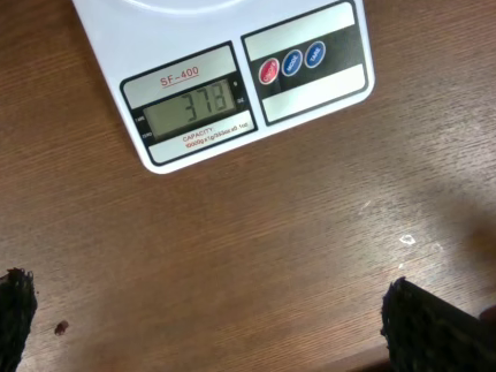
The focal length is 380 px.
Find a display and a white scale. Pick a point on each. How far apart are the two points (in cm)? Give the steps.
Display: pixel (185, 111), depth ~ 22.1 cm
White scale: pixel (229, 39), depth ~ 21.0 cm
Offset in the image plane ~ 4.6 cm
Depth offset = 22.1 - 21.0 = 1.1 cm
Total distance = sqrt(offset in the image plane**2 + depth offset**2) = sqrt(4.6**2 + 1.1**2) = 4.7 cm
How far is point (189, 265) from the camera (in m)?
0.27
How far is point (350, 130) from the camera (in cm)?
25.4
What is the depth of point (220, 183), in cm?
25.4
